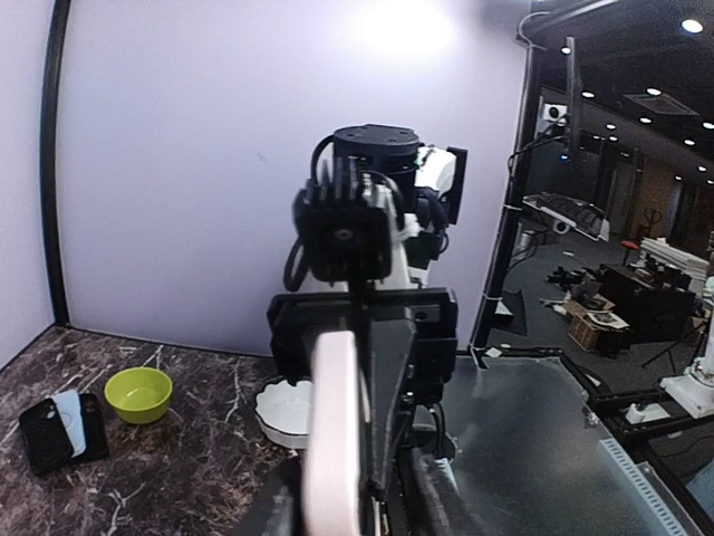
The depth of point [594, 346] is 2541mm.
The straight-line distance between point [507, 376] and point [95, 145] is 1031mm.
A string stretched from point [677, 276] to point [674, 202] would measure 2283mm.
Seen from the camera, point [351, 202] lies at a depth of 143mm.
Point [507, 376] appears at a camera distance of 784mm.
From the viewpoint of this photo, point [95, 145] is 663mm away.
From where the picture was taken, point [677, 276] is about 2765mm away.
